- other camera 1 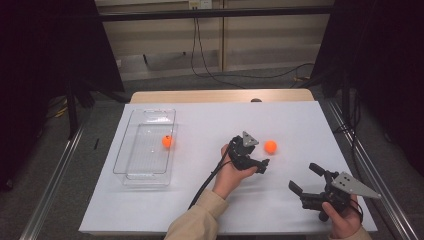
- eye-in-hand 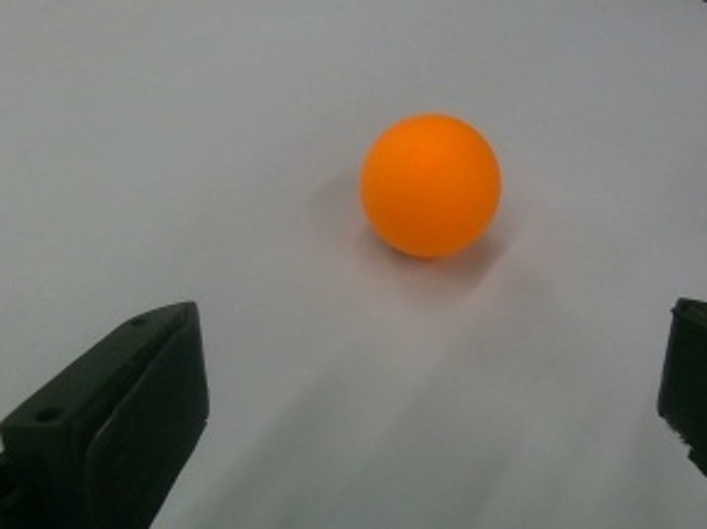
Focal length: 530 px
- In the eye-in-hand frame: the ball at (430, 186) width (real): 3.7 centimeters.
